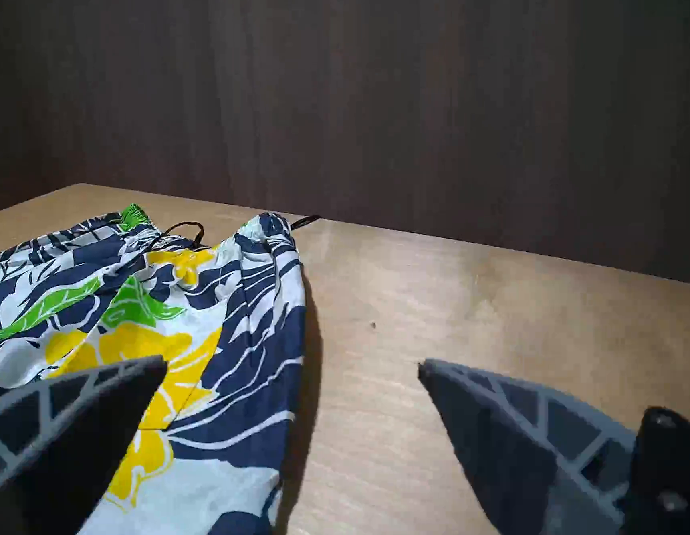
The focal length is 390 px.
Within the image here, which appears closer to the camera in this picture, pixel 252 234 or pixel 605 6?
pixel 252 234

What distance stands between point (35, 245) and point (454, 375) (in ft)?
1.69

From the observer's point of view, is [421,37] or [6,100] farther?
[6,100]

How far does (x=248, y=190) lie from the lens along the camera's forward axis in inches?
50.81

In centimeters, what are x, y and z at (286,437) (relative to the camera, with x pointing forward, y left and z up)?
(19.3, 2.8, -8.6)

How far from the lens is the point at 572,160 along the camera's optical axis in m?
0.83

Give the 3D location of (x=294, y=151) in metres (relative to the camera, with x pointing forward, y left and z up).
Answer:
(1.137, 0.143, 0.345)

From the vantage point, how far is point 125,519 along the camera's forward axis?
6.78 inches

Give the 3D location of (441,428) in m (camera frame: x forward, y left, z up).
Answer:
(0.233, -0.058, -0.094)

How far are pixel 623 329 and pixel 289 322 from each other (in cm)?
26.4

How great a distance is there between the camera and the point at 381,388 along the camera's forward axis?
0.855ft

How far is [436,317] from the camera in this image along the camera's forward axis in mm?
328

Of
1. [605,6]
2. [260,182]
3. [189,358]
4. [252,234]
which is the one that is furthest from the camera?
[260,182]

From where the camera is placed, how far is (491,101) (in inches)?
33.42

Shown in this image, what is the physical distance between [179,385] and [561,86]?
0.89 metres

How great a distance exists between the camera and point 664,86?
2.197 ft

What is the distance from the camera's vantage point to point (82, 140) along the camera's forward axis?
1623 millimetres

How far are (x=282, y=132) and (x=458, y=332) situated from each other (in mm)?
971

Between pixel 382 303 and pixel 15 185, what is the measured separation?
98.87 inches

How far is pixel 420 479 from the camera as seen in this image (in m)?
0.20

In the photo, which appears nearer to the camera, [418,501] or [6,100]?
[418,501]

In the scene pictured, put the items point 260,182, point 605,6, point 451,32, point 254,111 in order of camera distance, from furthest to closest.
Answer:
point 260,182 > point 254,111 > point 451,32 > point 605,6

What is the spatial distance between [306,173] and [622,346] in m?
0.98
